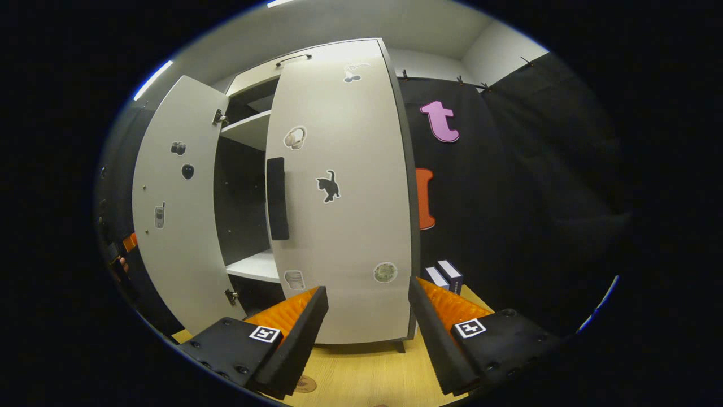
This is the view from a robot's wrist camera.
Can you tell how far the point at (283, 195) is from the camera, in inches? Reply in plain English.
The distance from the camera to the point at (283, 195) is 10.1 inches.

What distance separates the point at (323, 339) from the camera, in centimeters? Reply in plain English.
The distance from the camera to the point at (323, 339) is 31.2 centimeters.

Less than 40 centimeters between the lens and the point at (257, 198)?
No.

